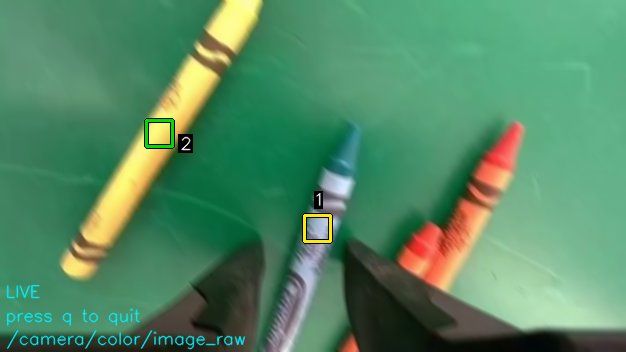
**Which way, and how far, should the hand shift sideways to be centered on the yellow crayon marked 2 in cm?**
3.8 cm left.

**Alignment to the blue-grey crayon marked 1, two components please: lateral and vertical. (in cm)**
0.2 cm right, 1.1 cm up.

